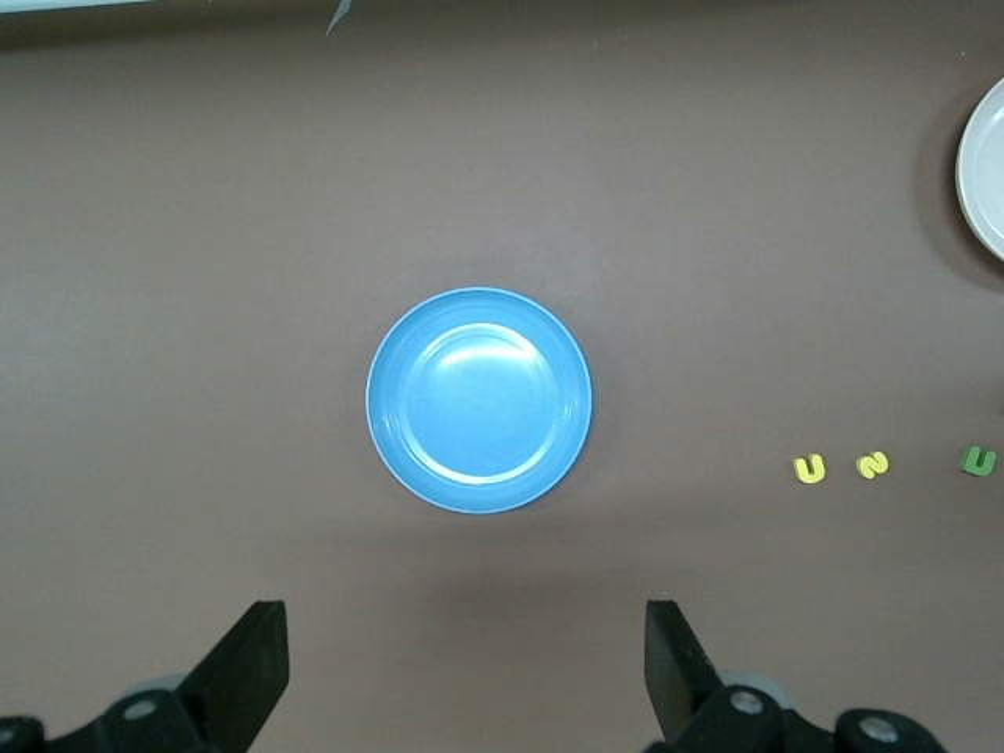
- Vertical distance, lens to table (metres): 0.554
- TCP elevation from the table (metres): 0.390
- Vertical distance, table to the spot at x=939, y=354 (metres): 0.000
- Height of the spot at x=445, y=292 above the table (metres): 0.023
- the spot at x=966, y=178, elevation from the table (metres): 0.020
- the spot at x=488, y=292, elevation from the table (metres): 0.018
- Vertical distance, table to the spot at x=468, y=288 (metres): 0.000
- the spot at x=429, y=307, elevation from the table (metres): 0.017
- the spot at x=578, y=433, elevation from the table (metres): 0.019
